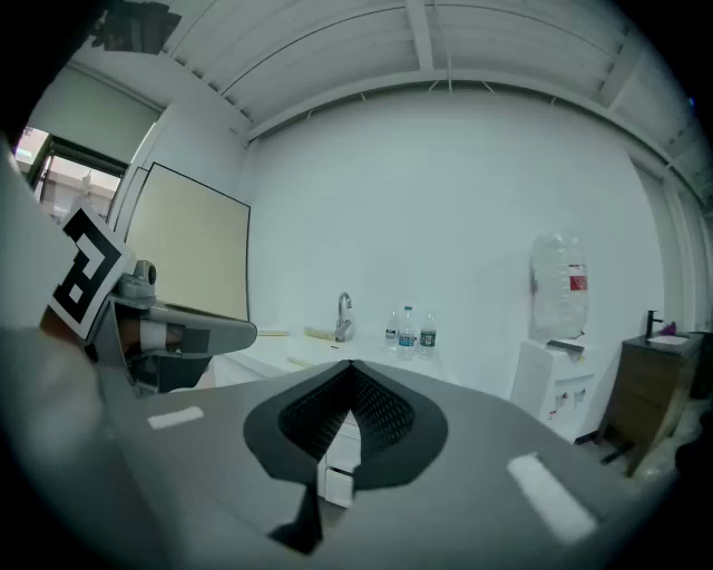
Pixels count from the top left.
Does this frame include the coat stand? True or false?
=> False
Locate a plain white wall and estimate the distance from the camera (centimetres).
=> column 446, row 200, 71cm
